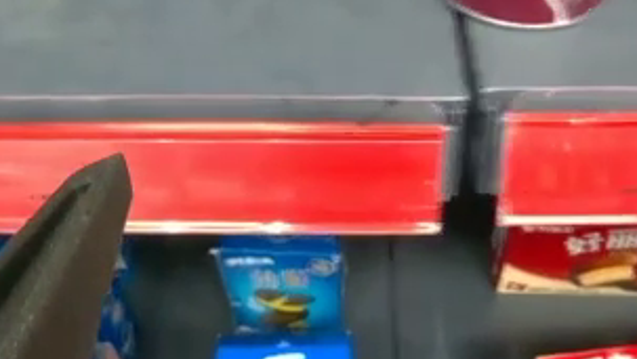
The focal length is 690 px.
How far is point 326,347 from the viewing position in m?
0.49

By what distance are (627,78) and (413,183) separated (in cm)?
8.2

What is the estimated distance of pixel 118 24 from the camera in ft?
0.88

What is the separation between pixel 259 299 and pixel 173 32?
0.35m

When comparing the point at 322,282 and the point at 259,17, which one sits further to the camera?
the point at 322,282

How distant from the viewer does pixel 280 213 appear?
0.25m

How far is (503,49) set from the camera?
24.8 cm

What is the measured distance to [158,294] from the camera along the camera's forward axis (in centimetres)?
66.1

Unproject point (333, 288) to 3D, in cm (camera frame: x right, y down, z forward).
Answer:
(1.3, 9.1, 56.9)

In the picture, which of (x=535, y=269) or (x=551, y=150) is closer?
(x=551, y=150)

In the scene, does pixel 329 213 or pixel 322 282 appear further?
pixel 322 282

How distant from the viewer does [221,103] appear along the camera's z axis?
0.24 m

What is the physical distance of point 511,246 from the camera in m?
0.61

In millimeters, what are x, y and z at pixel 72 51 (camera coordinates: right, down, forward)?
(-90, -47, 259)

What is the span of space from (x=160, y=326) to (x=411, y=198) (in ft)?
1.49

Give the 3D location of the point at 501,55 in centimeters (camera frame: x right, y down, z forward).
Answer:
(6.6, -4.5, 24.6)

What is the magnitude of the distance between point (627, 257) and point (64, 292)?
60.2cm

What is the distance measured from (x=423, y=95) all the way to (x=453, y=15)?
0.156 ft

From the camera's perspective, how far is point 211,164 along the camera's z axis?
24.3 centimetres

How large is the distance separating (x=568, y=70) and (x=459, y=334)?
0.43 metres

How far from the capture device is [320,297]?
57.6 cm
